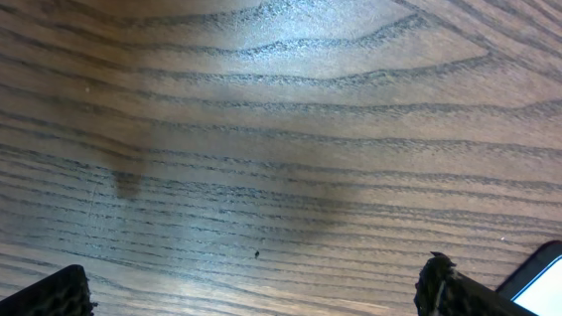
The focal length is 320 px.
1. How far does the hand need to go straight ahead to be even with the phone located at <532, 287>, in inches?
1.9 in
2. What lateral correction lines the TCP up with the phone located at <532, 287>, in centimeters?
14.6 cm to the right
